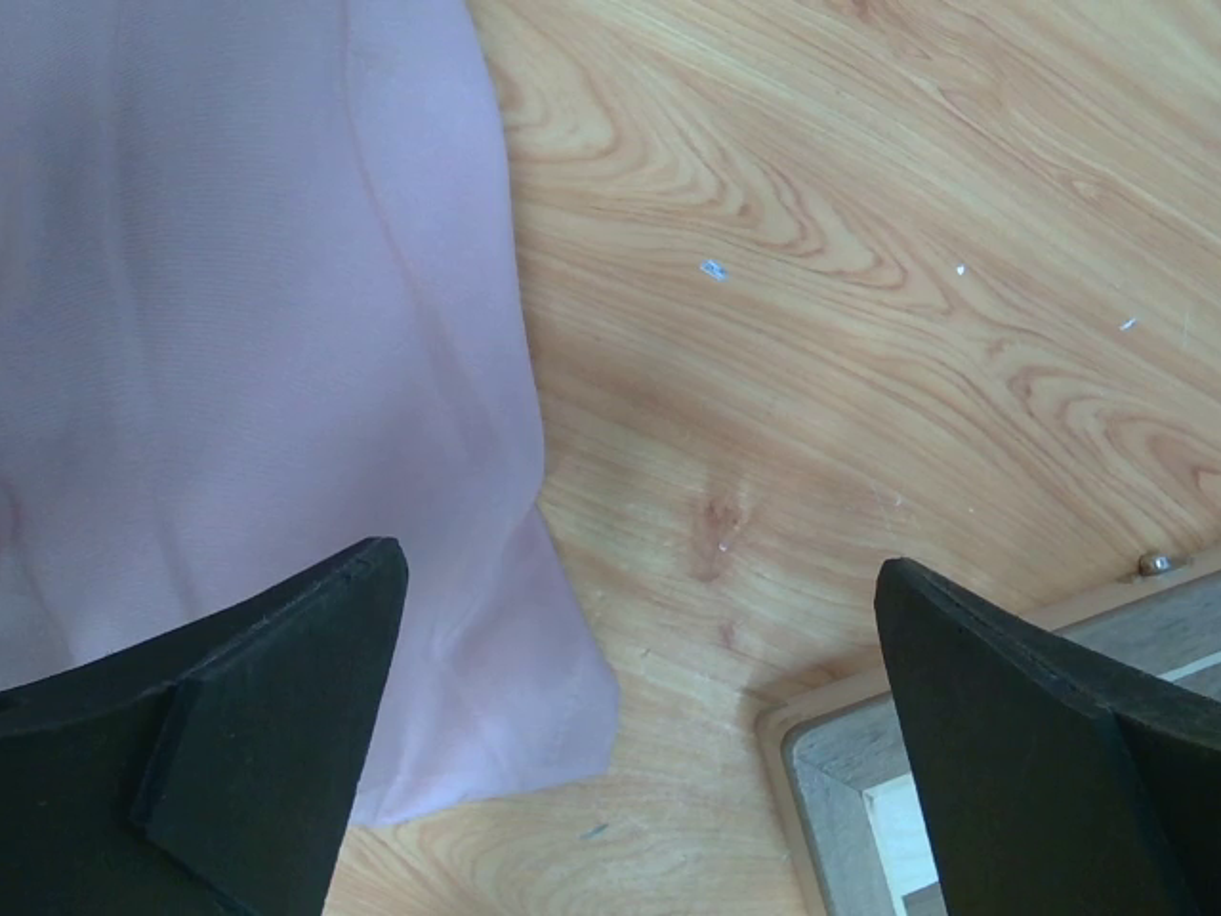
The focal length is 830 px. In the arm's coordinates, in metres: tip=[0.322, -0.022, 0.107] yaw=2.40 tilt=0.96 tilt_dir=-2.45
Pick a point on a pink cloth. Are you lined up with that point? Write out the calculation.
Pink cloth: at (172, 361)
Going straight down, the gripper lands at: (578, 551)
Gap right in the image: about -0.092 m
Gap up in the image: about 0.039 m
Image right, in the arm's axes = (cos(yaw), sin(yaw)) = (cos(2.40), sin(2.40)) = (-0.737, 0.675)
Image up, in the arm's axes = (-sin(yaw), cos(yaw)) = (-0.675, -0.737)
Move = gap right * image right + gap up * image up = -0.092 * (-0.737, 0.675) + 0.039 * (-0.675, -0.737) = (0.041, -0.091) m
Goal = tip + move = (0.322, -0.022) + (0.041, -0.091) = (0.363, -0.113) m
Length of the move = sqrt(0.041^2 + (-0.091)^2) = 0.100 m
Lined up (within 0.02 m)? 0.100 >= 0.02, so no
